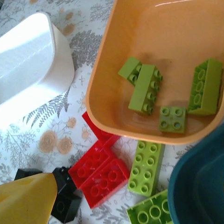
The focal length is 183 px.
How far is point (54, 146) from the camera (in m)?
0.310
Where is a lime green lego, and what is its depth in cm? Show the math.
Location: (146, 166)
Edge pixels: (132, 165), (159, 171)
Size in pixels = √((159 - 132)² + (171 - 165)²) = 28 px
Physical size ≈ 3.4 cm
Distance = focal length · physical size / size in pixels = 183 · 3.4 / 28 = 22.2 cm
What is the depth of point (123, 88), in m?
0.280
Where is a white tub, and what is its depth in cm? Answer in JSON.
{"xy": [25, 65], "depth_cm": 40.2}
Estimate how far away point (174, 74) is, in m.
0.259
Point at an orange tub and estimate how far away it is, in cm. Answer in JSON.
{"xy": [104, 74], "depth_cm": 24.8}
